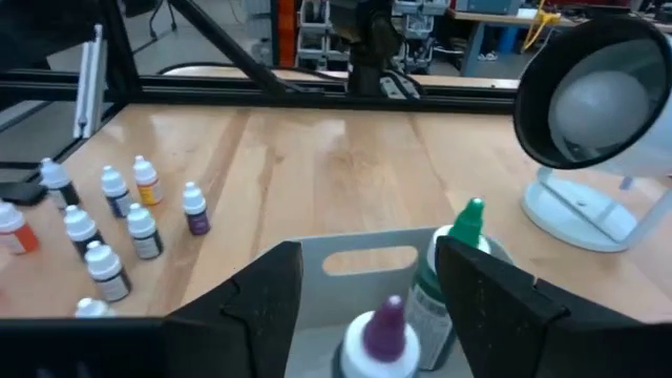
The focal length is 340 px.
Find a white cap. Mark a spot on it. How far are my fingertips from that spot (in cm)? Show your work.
Where the fingertips would meet: at (371, 248), depth ≈ 10.9 cm
White cap: at (192, 194), depth ≈ 27.5 cm
Forward = object depth - fingertip depth = 27.5 - 10.9 = 16.6 cm
Right of the fingertips ≈ -12.8 cm
Down from the fingertips ≈ -1.5 cm
Distance = √(forward² + right² + down²) = √(16.6² + (-12.8)² + (-1.5)²) = 21.0 cm
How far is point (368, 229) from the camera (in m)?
0.32
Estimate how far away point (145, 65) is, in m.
2.95
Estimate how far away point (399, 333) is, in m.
0.11
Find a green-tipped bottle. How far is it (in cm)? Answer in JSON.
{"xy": [427, 318], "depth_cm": 17.7}
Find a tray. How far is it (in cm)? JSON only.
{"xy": [355, 292], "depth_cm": 21.7}
